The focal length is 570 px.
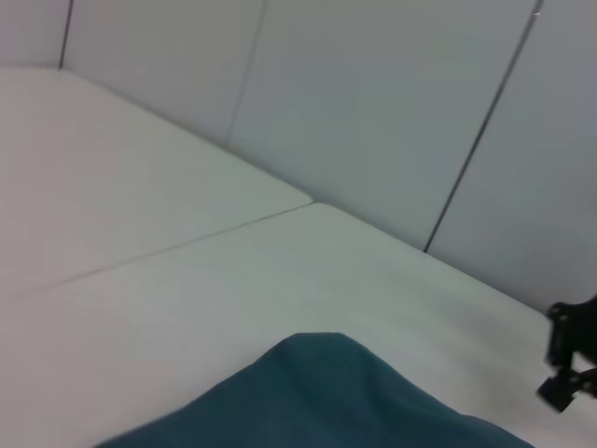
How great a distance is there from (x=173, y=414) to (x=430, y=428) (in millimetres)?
192

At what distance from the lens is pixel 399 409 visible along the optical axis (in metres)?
0.433

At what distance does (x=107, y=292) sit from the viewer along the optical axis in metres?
0.472

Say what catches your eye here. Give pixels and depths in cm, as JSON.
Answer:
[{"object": "shirt", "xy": [326, 392], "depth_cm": 42.6}]

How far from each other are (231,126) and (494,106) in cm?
41.7

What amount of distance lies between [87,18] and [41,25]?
8.1cm

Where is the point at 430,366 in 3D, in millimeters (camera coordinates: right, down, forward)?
(132, 133, 544)

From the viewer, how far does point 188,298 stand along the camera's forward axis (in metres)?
0.505

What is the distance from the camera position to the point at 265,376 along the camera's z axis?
1.410 ft

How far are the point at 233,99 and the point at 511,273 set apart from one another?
506 mm

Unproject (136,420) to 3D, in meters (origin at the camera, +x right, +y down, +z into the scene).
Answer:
(-0.097, 0.121, 0.358)

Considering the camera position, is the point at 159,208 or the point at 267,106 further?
the point at 267,106

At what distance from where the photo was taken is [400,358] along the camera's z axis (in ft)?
1.765

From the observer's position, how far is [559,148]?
28.81 inches

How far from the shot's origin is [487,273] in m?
0.807

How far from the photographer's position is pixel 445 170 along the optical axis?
0.804 meters

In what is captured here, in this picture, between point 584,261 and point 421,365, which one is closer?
point 421,365

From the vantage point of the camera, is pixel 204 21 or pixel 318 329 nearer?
pixel 318 329
